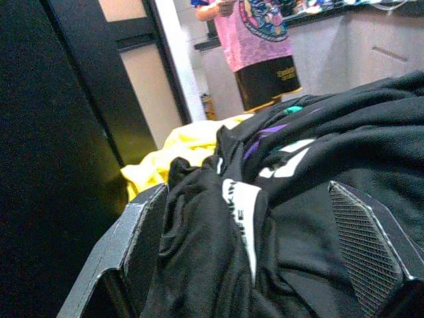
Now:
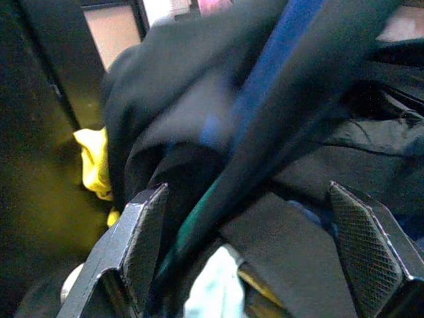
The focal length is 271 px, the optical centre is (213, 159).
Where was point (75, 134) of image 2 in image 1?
[121, 170]
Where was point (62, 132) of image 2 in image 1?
[112, 170]
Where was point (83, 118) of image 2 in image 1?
[126, 155]
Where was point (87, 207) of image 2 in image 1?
hidden
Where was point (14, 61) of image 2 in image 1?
[74, 114]
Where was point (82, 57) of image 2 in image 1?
[122, 101]
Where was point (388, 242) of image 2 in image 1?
on the gripper
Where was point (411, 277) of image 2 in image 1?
on the gripper
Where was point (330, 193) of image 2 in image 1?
on the gripper
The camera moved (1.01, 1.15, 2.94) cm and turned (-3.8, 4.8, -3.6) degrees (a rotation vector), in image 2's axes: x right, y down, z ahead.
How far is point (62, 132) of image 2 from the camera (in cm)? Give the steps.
In image 1: (112, 170)
Lens distortion: small
Corrected for the turn = (112, 170) rotated by (3.8, -4.8, 3.6) degrees = (85, 145)
Shift in x = 85 - 62 = 23 px
Pixels from centre = 85 - 213 = -128 px
Depth = (focal length * move right - pixels from centre * move ahead) / shift = (271 * 1.01 - (-128) * 2.94) / 23 = (273.71 - (-376.32)) / 23 = 650.03 / 23 = 28.3 cm
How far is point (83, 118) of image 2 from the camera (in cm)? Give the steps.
In image 1: (126, 155)
Lens distortion: small
Corrected for the turn = (126, 155) rotated by (3.8, -4.8, 3.6) degrees = (101, 130)
Shift in x = 101 - 83 = 18 px
Pixels from centre = 101 - 213 = -112 px
Depth = (focal length * move right - pixels from centre * move ahead) / shift = (271 * 1.01 - (-112) * 2.94) / 18 = (273.71 - (-329.28)) / 18 = 602.99 / 18 = 33.5 cm
